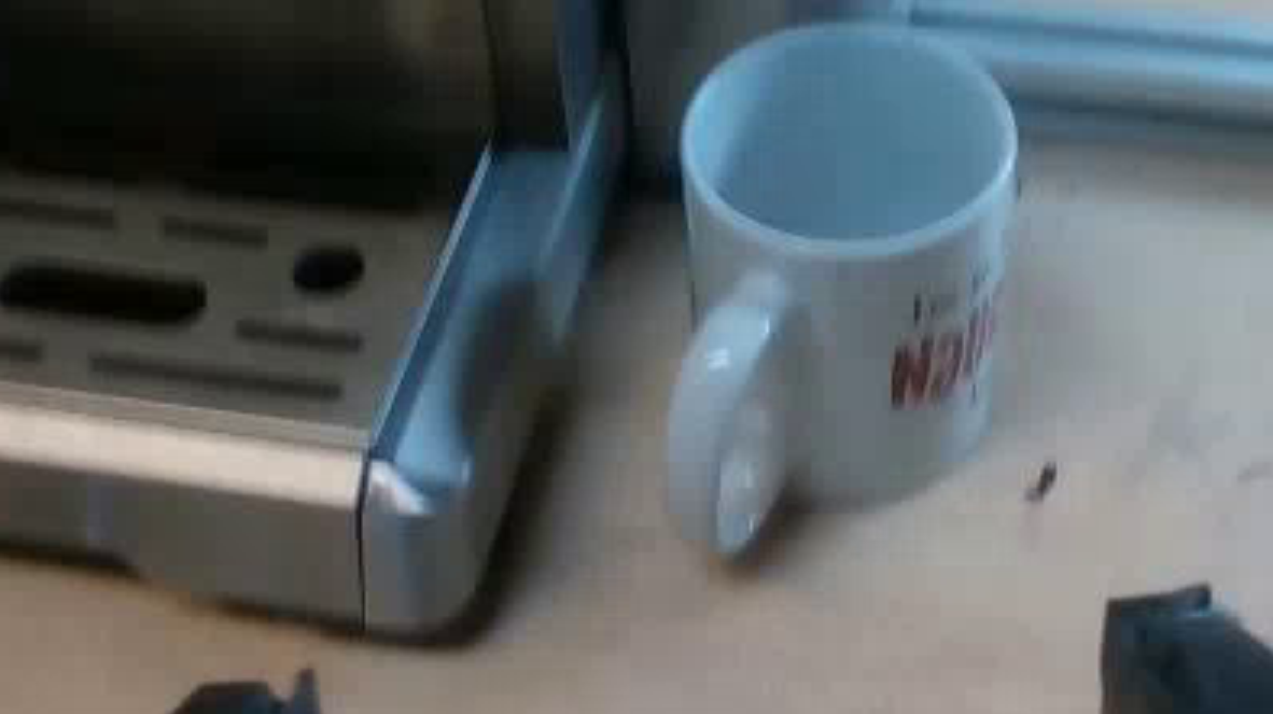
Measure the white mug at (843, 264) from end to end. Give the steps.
Physical size ≈ 12.4 cm
Endpoints: (832, 501), (856, 23)
Size in pixels = √((856 - 832)² + (501 - 23)²) = 479 px
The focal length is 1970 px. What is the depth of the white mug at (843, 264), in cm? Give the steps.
Distance from the camera = focal length · physical size / size in pixels = 1970 · 12.4 / 479 = 51.0 cm
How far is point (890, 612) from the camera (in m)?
0.499
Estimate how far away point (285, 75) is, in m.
0.547
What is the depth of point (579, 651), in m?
0.497
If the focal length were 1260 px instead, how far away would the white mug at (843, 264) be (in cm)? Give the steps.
Distance from the camera = focal length · physical size / size in pixels = 1260 · 12.4 / 479 = 32.6 cm
